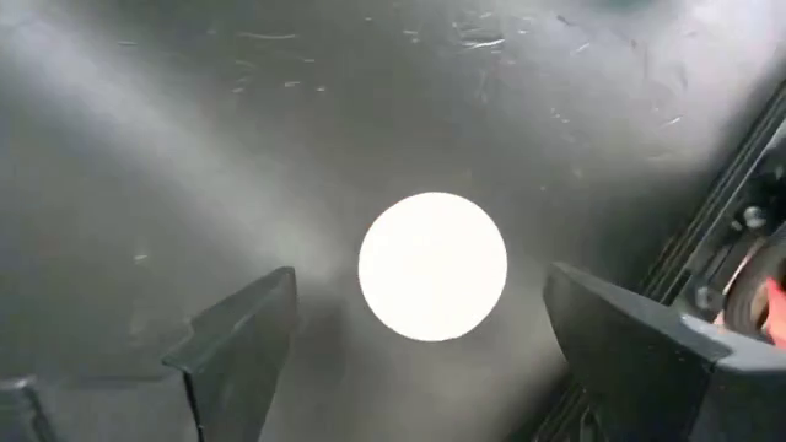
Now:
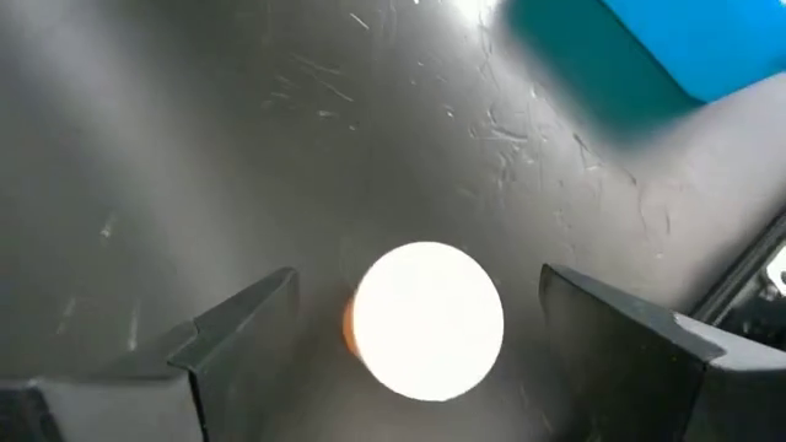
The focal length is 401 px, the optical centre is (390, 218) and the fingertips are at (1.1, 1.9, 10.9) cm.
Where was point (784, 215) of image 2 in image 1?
out of view
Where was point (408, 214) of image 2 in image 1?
[397, 161]
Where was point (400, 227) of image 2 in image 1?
[393, 181]
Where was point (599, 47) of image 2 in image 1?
out of view
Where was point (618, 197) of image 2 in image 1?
[618, 68]
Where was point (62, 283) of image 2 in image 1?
[112, 301]
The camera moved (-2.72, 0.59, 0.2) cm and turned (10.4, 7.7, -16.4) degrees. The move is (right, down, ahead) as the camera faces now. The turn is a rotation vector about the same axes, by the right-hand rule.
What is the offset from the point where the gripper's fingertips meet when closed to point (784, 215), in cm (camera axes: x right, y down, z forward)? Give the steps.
Match in image 1: out of view, so can't triangulate
Depth ~ 22.6 cm
Right of the camera ~ 22.5 cm
Down from the camera ~ -0.1 cm
From the fingertips = (right, down, depth) - fingertips = (22.5, -0.1, 22.6) - (1.1, 1.9, 10.9) = (21.4, -2.0, 11.7) cm
Between the fingers? no
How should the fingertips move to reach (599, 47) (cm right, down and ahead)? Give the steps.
Match in image 1: out of view, so can't triangulate
Depth ~ 24.3 cm
Right of the camera ~ 12.9 cm
Down from the camera ~ -10.5 cm
From the fingertips = (right, down, depth) - fingertips = (12.9, -10.5, 24.3) - (1.1, 1.9, 10.9) = (11.8, -12.4, 13.4) cm
Between the fingers? no
